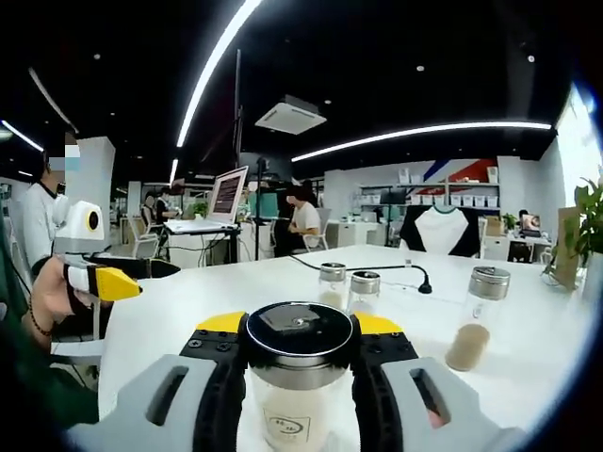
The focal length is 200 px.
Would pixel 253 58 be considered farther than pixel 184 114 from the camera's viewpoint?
No

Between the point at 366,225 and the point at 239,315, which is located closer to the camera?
the point at 239,315

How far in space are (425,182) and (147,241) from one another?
5747 mm

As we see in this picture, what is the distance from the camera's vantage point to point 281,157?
2192 mm

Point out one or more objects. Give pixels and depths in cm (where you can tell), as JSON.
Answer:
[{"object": "seated person", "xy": [303, 221], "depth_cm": 241.7}, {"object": "laptop", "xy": [224, 200], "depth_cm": 84.2}, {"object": "seasoning bottle", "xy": [299, 376], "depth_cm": 6.7}, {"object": "black cable", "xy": [363, 267]}]

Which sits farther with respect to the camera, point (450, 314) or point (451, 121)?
point (451, 121)

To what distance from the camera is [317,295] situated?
416 millimetres

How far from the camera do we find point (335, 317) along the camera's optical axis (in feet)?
0.317

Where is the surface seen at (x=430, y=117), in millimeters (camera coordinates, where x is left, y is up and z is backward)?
(-2283, 1899, -2544)

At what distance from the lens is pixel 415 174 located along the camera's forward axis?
14.828ft

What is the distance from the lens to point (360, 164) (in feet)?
17.346

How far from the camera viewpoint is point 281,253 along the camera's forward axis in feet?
8.310

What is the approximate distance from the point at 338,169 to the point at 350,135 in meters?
1.821

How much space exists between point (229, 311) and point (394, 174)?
5510 millimetres

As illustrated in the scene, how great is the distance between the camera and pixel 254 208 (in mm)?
2079

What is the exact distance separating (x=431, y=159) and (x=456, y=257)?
470.3cm

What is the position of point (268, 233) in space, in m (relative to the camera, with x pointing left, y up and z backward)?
(0.390, -0.091, -2.459)

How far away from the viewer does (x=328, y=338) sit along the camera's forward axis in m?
0.078
